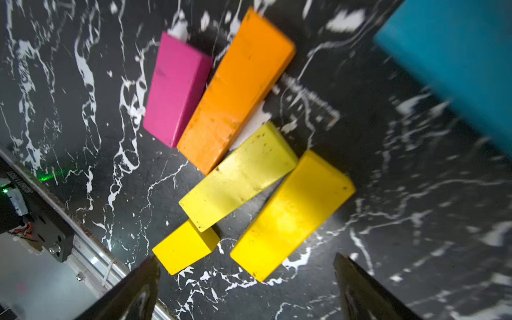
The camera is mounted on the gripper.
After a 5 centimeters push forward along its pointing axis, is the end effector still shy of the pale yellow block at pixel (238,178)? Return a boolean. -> false
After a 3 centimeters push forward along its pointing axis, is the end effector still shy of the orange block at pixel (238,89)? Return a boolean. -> true
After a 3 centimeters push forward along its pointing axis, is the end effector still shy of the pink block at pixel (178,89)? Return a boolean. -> true
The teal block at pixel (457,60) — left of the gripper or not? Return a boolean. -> false
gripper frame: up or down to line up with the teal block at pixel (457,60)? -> up
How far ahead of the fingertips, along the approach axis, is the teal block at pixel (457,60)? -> 0.6 inches
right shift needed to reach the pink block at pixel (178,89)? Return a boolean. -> false
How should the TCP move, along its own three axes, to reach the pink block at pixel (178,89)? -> left by 1.8 inches, up by 3.0 inches, forward by 2.1 inches
